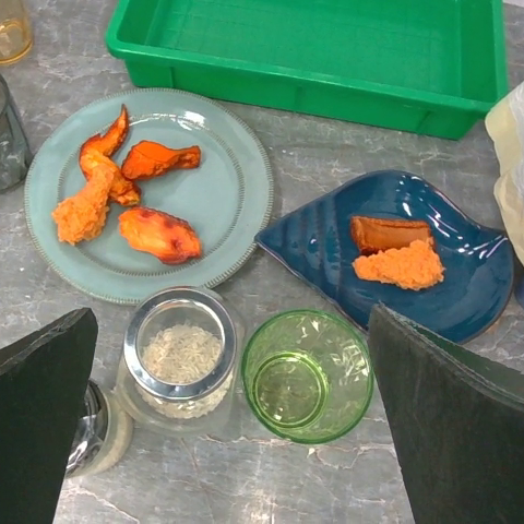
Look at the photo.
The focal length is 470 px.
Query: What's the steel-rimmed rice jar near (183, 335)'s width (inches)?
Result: My estimate is 2.7 in.
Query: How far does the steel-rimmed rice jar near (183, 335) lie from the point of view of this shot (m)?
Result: Close to 0.287 m.
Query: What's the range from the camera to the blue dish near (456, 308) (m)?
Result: Roughly 0.385 m from the viewpoint.
